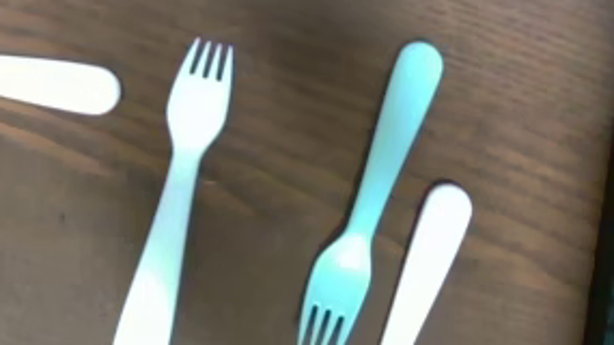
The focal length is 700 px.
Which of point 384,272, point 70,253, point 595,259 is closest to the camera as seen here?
point 70,253

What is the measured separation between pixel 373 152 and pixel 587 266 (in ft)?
0.378

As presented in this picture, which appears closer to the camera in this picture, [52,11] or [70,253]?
[70,253]

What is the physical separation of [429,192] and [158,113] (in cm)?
12.9

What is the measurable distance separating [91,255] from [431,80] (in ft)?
0.579

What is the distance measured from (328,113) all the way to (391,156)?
3.6cm

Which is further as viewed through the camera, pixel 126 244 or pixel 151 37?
pixel 151 37

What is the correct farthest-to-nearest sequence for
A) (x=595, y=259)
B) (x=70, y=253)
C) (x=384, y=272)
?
(x=595, y=259)
(x=384, y=272)
(x=70, y=253)

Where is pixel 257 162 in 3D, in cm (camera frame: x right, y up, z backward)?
(-2.3, 0.4, -32.0)

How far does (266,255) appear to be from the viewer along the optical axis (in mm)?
308

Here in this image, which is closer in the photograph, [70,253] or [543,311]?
[70,253]

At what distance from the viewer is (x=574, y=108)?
0.358 metres

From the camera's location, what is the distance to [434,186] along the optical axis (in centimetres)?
33.2

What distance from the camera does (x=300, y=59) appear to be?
0.340 meters

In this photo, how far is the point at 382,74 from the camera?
0.346m

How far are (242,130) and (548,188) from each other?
149 millimetres

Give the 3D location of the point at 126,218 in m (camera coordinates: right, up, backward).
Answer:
(-0.079, -0.020, -0.302)

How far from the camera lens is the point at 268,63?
1.104ft

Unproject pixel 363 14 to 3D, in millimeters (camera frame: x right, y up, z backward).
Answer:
(26, 76, -354)

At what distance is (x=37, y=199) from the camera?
298 millimetres

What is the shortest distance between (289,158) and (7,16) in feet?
0.469

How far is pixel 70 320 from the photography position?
284 mm

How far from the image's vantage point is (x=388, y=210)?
1.064 feet
